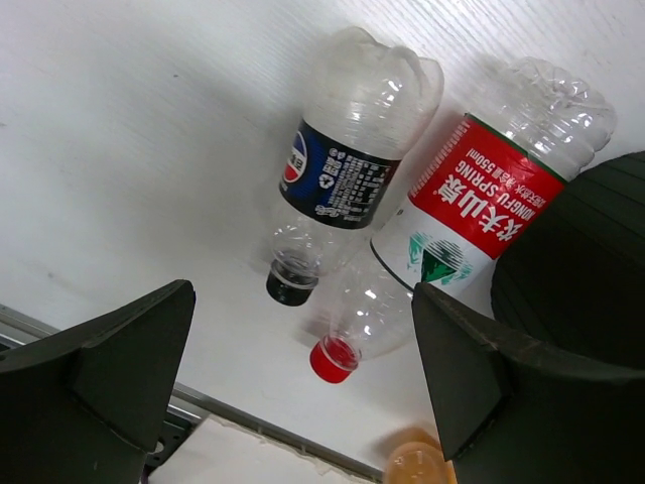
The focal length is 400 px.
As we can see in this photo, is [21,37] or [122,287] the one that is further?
[122,287]

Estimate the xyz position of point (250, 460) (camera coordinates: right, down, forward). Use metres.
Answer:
(-0.063, 0.210, 0.386)

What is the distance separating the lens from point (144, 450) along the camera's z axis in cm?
10.8

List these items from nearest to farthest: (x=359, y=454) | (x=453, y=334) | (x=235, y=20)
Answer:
1. (x=453, y=334)
2. (x=235, y=20)
3. (x=359, y=454)

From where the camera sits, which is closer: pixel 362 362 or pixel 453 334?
pixel 453 334

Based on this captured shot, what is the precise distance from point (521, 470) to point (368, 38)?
16.9cm

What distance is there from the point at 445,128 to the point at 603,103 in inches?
3.03

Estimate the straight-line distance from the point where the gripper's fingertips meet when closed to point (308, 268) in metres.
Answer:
0.077

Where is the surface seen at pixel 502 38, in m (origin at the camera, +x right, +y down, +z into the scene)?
(0.100, -0.110, 0.208)

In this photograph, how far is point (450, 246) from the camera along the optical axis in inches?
7.98

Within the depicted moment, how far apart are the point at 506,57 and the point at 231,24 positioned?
14.8cm

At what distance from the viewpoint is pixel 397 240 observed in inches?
8.53

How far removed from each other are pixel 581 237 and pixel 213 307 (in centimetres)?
24.4

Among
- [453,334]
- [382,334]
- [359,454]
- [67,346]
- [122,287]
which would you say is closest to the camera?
[67,346]

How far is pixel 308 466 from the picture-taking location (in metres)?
0.393

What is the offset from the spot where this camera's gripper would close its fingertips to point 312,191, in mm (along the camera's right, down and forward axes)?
(4, -43, 43)

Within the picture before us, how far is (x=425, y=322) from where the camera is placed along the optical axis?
133 millimetres

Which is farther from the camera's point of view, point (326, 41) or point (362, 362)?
point (362, 362)

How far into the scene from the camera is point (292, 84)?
21.8 centimetres

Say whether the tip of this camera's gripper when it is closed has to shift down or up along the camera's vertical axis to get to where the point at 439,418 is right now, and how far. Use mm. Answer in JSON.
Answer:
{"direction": "down", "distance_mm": 36}

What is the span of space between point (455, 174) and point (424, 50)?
0.072 m

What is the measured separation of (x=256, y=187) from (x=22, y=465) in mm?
196

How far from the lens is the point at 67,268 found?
0.902ft

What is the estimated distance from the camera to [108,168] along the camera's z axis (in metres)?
0.240

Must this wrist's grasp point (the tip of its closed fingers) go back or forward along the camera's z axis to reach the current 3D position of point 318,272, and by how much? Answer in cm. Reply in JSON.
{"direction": "forward", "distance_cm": 8.1}

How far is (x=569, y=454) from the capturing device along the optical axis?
0.063 metres

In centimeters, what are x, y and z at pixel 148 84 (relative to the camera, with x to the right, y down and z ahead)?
(-9.1, -8.9, 21.6)
